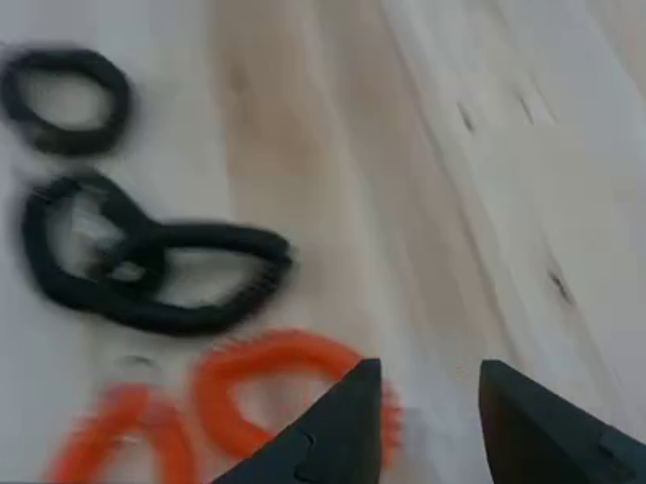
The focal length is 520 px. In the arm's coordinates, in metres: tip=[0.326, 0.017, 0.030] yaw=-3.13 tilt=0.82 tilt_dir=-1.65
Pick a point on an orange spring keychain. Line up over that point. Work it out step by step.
Orange spring keychain: at (289, 350)
Spot straight below the gripper: (402, 422)
Offset right in the image ≈ -0.034 m
Offset up in the image ≈ 0.019 m
Image right, in the arm's axes = (cos(yaw), sin(yaw)) = (cos(-3.13), sin(-3.13)) = (-1.000, -0.012)
Image up, in the arm's axes = (-sin(yaw), cos(yaw)) = (0.012, -1.000)
Move = offset right × image right + offset up × image up = -0.034 × (-1.000, -0.012) + 0.019 × (0.012, -1.000) = (0.034, -0.019) m
Target = tip + move = (0.326, 0.017) + (0.034, -0.019) = (0.360, -0.002) m
Length of the move = √(0.034² + (-0.019)²) = 0.039 m
Lined up to begin with (within 0.02 m)? 0.039 ≥ 0.02, so no
